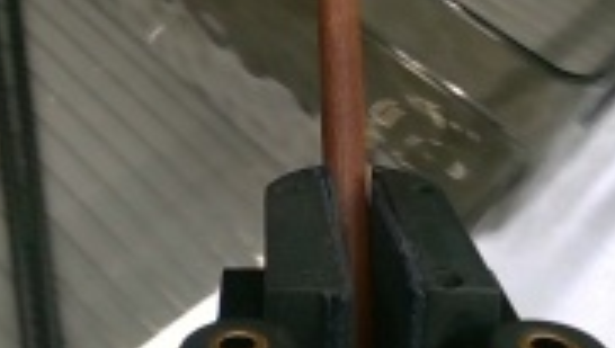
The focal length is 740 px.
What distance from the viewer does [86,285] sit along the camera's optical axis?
21.3 cm

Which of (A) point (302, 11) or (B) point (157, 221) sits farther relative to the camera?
(B) point (157, 221)

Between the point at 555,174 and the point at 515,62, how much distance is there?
8.9cm

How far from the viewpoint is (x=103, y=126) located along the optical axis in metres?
0.247

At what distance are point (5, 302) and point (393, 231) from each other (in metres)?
0.157

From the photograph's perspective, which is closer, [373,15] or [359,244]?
[359,244]

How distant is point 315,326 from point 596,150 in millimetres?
224

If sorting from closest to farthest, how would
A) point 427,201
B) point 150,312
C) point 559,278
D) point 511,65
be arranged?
point 427,201, point 511,65, point 150,312, point 559,278

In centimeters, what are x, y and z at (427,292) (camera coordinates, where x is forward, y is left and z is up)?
(7.7, -1.2, -1.2)

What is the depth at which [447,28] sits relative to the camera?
196 millimetres

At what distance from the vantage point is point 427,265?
0.266 feet

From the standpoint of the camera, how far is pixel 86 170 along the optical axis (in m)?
0.236

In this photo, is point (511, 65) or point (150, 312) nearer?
point (511, 65)

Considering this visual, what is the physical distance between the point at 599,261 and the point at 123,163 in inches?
6.34

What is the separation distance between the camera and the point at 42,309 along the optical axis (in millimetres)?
207

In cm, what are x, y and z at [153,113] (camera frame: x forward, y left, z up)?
(25.3, 5.3, 2.1)

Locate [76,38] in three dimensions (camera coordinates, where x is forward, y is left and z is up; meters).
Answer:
(0.268, 0.085, 0.050)

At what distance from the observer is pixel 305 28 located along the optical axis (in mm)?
200

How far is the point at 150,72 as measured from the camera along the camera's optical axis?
26.4 cm

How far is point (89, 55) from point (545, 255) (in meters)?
0.174

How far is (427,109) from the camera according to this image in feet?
0.601

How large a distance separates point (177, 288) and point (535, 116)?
11.2 centimetres

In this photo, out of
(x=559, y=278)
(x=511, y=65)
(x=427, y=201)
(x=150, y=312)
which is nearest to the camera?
(x=427, y=201)
